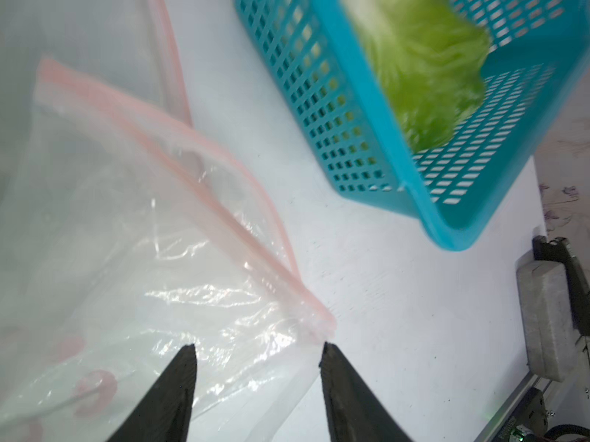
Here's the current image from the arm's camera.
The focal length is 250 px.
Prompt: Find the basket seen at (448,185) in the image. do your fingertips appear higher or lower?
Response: lower

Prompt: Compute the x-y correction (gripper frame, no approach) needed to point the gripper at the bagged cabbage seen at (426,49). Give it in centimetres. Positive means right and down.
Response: [11.1, -10.7]

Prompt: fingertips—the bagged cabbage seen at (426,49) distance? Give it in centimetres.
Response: 20.4

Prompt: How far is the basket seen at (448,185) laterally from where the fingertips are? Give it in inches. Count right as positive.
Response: 5.8

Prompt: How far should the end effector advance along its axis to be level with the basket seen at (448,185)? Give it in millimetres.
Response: 123

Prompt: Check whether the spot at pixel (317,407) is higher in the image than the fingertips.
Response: no

